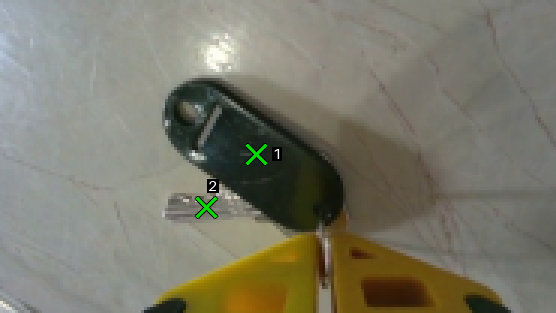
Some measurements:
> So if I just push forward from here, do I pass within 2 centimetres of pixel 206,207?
No
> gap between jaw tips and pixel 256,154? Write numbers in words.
Three centimetres
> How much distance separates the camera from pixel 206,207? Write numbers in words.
Eleven centimetres
